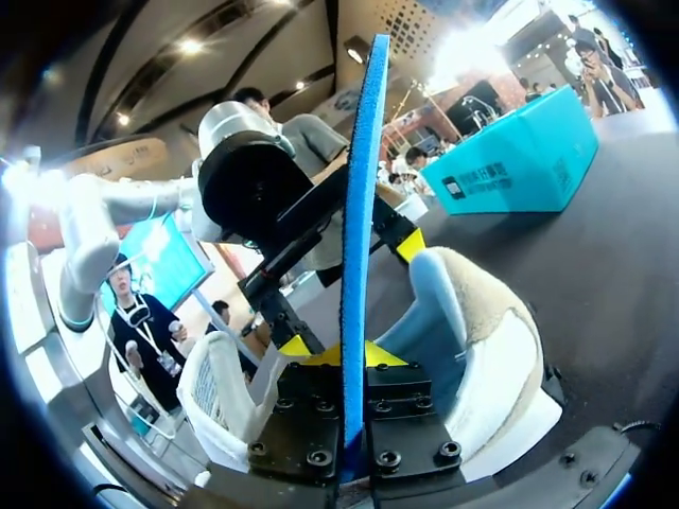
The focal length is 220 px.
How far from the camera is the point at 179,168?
11.318 ft

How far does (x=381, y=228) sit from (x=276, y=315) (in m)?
0.098

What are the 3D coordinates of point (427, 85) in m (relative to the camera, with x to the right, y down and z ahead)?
(1.967, -4.806, 4.477)

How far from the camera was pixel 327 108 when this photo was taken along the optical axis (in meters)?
5.419

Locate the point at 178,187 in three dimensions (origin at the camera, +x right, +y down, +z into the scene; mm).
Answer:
(-469, -196, 433)

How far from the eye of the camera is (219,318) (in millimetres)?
1256

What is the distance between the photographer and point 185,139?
3.630 meters

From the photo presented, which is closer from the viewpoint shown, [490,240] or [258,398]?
[490,240]

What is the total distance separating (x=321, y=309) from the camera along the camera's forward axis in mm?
604

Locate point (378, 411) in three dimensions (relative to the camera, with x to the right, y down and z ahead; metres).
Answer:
(0.008, 0.051, 0.063)

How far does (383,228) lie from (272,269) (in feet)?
0.304

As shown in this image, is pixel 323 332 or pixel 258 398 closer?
pixel 258 398

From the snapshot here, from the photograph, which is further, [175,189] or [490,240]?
[175,189]

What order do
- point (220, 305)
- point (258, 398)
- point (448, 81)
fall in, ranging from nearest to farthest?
point (258, 398) → point (220, 305) → point (448, 81)

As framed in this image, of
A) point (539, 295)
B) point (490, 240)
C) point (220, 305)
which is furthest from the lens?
point (220, 305)

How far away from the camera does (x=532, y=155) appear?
195 millimetres

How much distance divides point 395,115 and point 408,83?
1.115 meters

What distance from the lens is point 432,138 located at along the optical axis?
539.6 centimetres

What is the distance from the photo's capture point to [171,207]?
42.8 cm

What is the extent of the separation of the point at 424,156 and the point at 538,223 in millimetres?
2478

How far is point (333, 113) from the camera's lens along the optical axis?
5.470 m

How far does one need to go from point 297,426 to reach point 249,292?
13.1 centimetres

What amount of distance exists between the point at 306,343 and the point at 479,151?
36.0 centimetres
